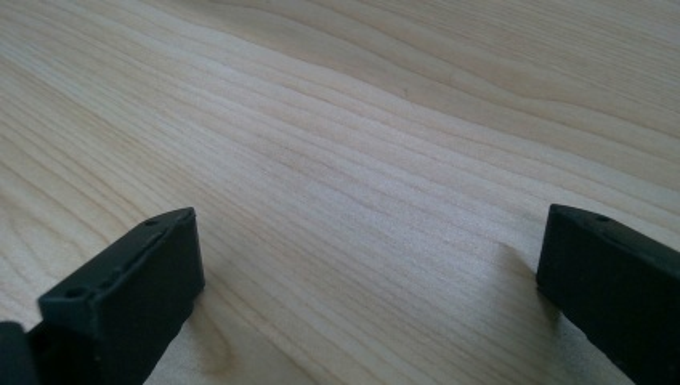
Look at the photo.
Query: How much further from the camera does the spot at <71, 56> appear to be than the spot at <374, 251> (metres)?
Result: Approximately 0.034 metres.
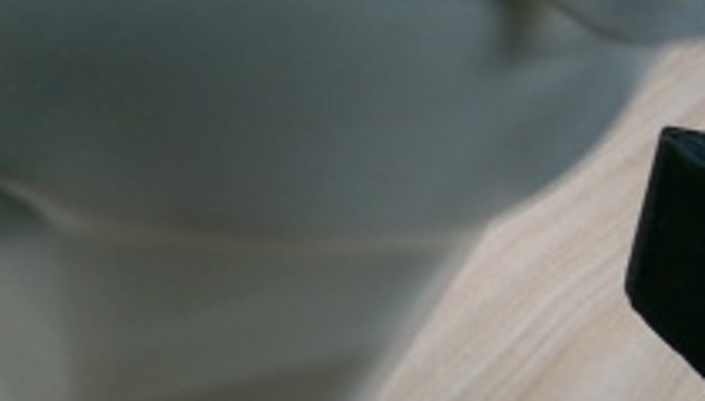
Query: How much further from the camera does the spot at <643, 111> appear to be than the spot at <91, 382> (metres)?
Result: Approximately 0.229 metres.
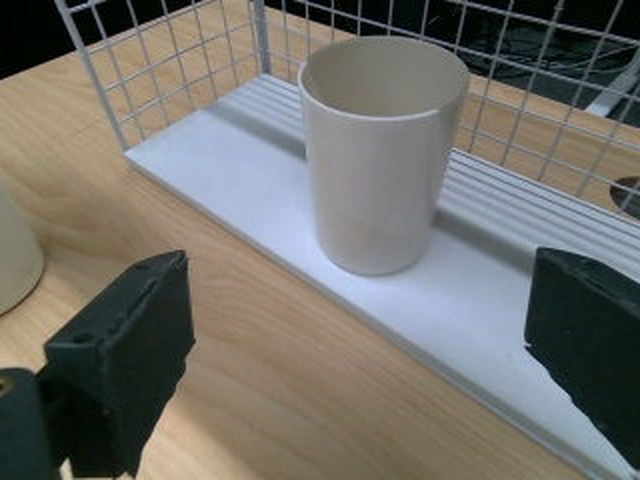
Query: How much further from the camera does the spot at <257, 253> appear to be than the spot at <525, 407> (metres)?
Result: Approximately 0.087 metres.
